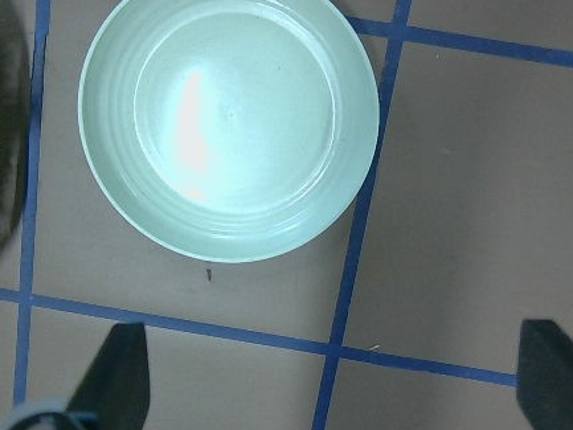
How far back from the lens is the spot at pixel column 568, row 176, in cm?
42.4 cm
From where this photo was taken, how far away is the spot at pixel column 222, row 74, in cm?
41.1 cm
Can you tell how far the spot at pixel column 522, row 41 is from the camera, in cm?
40.0 cm
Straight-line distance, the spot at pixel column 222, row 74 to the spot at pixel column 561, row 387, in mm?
329 mm
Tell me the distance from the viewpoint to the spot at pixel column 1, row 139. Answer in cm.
44.0 cm
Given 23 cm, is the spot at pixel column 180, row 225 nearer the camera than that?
no
